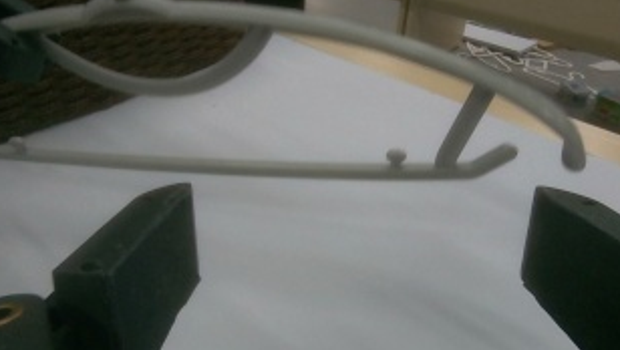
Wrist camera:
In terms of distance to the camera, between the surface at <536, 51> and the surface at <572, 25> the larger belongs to the surface at <536, 51>.
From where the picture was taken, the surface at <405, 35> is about 1798 mm away.
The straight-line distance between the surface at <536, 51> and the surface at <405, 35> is 815 mm.
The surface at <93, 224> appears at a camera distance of 301 mm.
